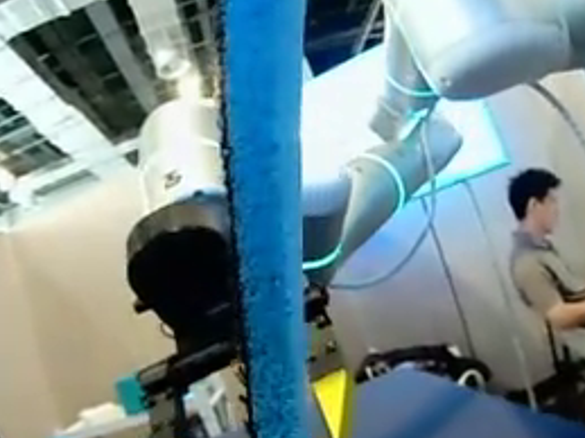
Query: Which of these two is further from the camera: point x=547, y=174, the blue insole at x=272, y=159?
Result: point x=547, y=174
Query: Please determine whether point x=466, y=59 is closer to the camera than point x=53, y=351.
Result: Yes.
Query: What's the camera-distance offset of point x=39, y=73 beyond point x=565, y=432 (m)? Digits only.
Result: 4.37
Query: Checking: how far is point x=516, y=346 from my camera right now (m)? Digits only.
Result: 2.05
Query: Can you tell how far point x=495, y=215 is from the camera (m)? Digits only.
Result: 2.08
